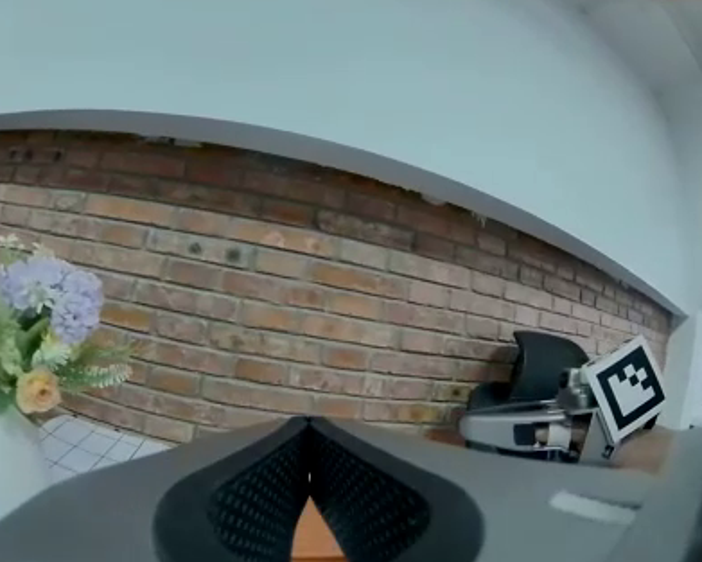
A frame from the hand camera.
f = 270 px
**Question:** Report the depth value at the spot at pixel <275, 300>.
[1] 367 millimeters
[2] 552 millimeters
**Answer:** 2

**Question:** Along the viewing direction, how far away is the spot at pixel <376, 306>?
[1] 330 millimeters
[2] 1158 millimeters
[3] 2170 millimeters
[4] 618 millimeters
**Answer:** 4

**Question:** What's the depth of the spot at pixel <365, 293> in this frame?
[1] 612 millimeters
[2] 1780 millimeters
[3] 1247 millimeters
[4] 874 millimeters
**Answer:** 1

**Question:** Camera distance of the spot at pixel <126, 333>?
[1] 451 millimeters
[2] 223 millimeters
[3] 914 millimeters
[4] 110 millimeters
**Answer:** 1

